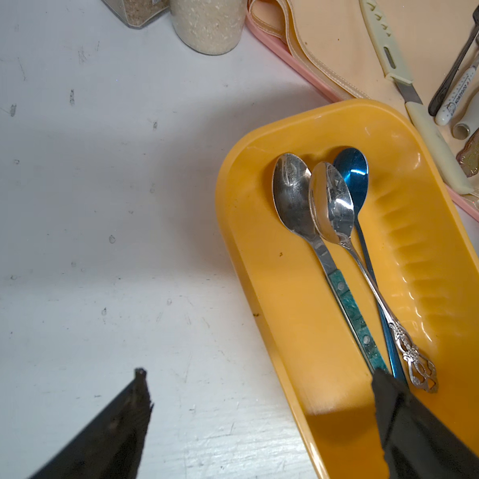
[request] Give the along-axis distance from the fingertip plane to the blue spoon at (349, 162). Give it in centimetres.
[reply] 15.8 centimeters.
[request] Vertically, in the gripper's view, how far is the blue spoon at (349, 162) from the jaws' center line in centimetres?
[reply] Up 3.8 centimeters.
[request] what sideways move puts the gripper in line with the blue spoon at (349, 162) in centimetres?
[reply] Right 7.3 centimeters.
